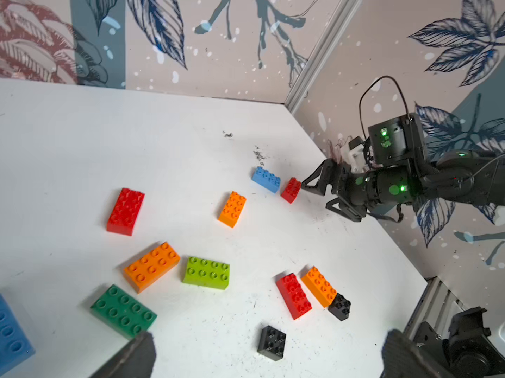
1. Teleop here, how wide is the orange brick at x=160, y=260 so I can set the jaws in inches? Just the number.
1.3
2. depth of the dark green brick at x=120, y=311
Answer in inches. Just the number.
10.6
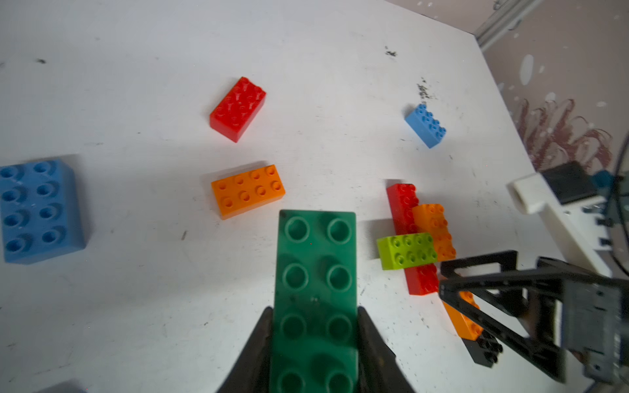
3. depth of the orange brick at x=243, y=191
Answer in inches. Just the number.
8.2
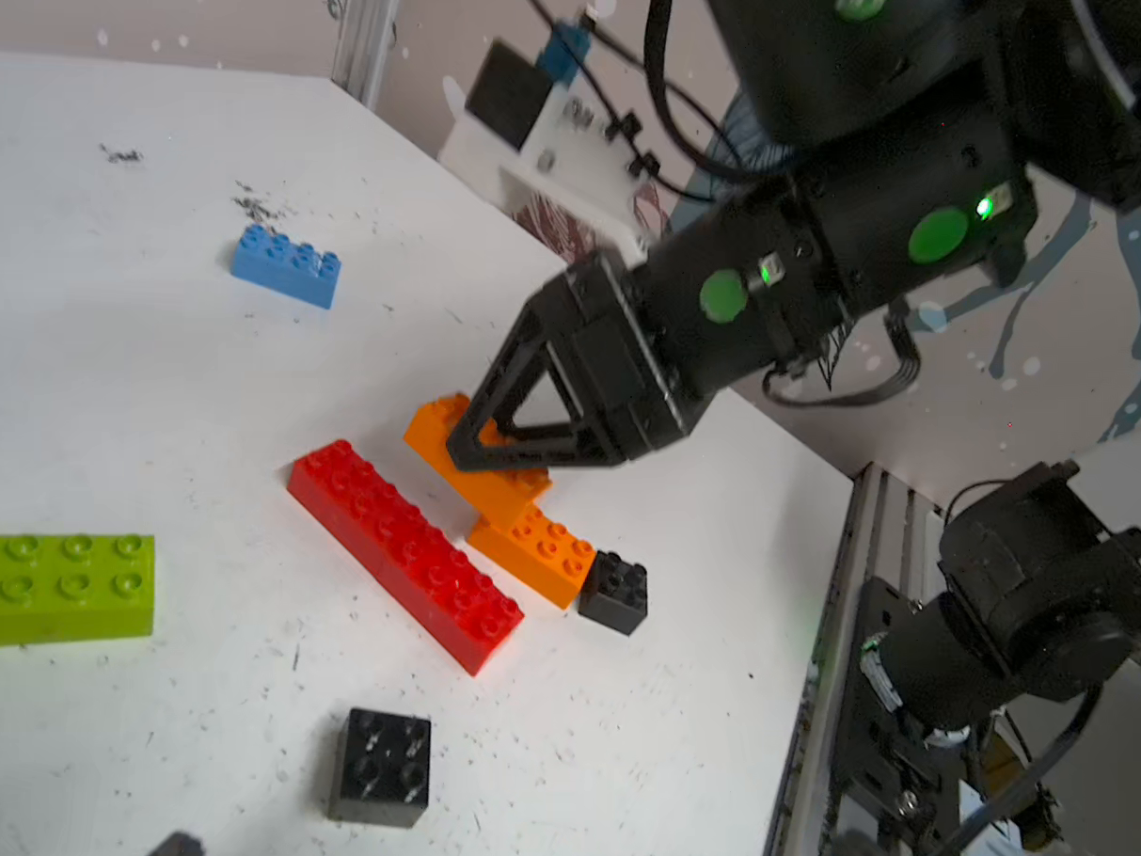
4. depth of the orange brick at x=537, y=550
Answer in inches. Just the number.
13.1
